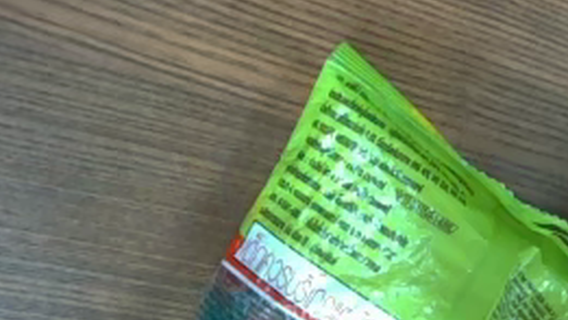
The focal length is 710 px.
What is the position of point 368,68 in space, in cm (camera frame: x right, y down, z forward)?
(2.4, -2.5, 19.2)

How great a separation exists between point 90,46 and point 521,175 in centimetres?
13.9

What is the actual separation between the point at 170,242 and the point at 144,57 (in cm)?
5.5

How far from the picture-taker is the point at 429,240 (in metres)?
0.190

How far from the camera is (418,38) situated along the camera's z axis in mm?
214

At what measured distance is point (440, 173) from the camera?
19.5cm

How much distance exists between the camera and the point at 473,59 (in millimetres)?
217

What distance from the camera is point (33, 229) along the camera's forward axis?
0.214m

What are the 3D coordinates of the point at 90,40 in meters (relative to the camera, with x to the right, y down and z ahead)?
(-0.052, -0.033, 0.203)

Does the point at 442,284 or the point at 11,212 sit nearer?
the point at 442,284

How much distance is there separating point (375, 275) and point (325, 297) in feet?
0.049

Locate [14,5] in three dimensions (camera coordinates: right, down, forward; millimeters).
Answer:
(-70, -41, 199)

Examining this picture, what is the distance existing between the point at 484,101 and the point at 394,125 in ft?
0.141

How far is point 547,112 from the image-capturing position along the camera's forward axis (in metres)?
0.225

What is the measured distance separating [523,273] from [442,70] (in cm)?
6.7

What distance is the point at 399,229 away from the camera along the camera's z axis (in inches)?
7.53

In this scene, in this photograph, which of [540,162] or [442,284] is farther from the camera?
[540,162]

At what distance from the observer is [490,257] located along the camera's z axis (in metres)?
0.188

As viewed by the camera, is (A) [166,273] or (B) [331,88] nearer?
(B) [331,88]

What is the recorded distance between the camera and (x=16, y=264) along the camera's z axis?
0.216 m

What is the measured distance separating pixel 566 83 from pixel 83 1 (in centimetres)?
15.0
